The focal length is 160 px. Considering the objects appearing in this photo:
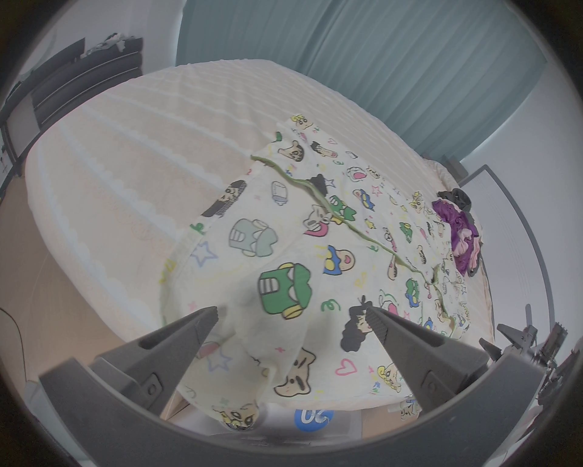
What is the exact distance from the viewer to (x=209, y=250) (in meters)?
0.127

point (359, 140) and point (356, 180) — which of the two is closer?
point (356, 180)

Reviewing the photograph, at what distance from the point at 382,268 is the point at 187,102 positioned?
46.5 cm

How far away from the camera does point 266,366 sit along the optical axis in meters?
0.105

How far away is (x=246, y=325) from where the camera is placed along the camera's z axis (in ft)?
0.372

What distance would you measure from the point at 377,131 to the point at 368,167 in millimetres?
549

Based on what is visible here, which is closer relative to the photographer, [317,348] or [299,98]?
[317,348]

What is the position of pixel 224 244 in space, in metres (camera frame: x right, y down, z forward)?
(-0.060, 0.010, 0.137)

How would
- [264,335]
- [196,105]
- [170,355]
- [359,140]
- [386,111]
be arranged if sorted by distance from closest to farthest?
[170,355] < [264,335] < [196,105] < [359,140] < [386,111]

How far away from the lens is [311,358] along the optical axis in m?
0.119

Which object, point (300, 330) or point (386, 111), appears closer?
point (300, 330)

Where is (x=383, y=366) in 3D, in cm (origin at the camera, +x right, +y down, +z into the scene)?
(11.1, 16.0, 13.5)

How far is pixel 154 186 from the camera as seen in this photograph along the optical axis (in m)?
0.137

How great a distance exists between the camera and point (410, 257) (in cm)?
24.5

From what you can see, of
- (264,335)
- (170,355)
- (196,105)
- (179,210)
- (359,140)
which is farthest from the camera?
(359,140)

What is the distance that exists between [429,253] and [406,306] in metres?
0.180

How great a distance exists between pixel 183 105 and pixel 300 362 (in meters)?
0.437

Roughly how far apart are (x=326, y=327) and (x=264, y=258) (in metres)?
0.091

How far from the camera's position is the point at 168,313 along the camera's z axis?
3.74 inches

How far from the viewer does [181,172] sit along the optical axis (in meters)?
0.159

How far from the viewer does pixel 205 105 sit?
0.785 feet

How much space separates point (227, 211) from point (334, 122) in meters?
0.472

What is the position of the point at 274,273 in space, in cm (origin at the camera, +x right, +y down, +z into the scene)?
(-1.4, 3.6, 14.0)
